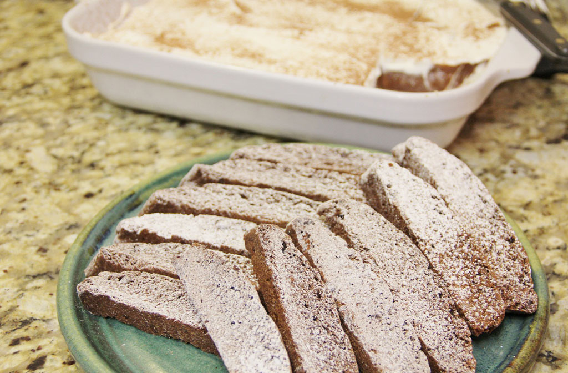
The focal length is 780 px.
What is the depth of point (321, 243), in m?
0.401
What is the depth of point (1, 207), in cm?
51.7
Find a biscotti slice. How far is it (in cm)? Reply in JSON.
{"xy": [278, 178], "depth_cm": 46.1}
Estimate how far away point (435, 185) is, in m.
0.431
